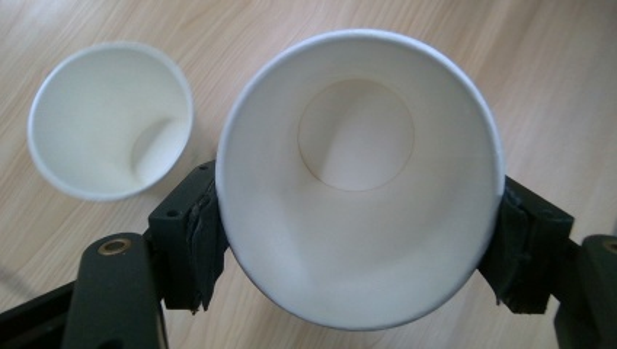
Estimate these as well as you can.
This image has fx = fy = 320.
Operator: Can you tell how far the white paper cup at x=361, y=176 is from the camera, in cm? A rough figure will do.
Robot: 14 centimeters
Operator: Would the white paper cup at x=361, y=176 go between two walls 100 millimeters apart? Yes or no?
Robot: Yes
